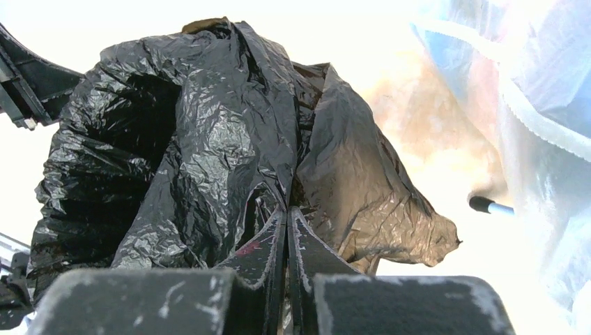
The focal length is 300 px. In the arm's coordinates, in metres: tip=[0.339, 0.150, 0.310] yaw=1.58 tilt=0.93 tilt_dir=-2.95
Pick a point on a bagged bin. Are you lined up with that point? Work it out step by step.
Bagged bin: at (212, 130)
Going straight down, the gripper lands at: (339, 191)
Offset right in the image: about -0.049 m
Offset up in the image: about 0.043 m
Image right, in the arm's axes = (cos(yaw), sin(yaw)) = (cos(1.58), sin(1.58)) = (-0.009, 1.000)
Image up, in the arm's axes = (-sin(yaw), cos(yaw)) = (-1.000, -0.009)
Move = offset right * image right + offset up * image up = -0.049 * (-0.009, 1.000) + 0.043 * (-1.000, -0.009) = (-0.043, -0.049) m
New position = tip + move = (0.339, 0.150) + (-0.043, -0.049) = (0.296, 0.101) m
Length of the move = sqrt((-0.043)^2 + (-0.049)^2) = 0.065 m
Lined up (within 0.02 m)? 0.065 >= 0.02, so no
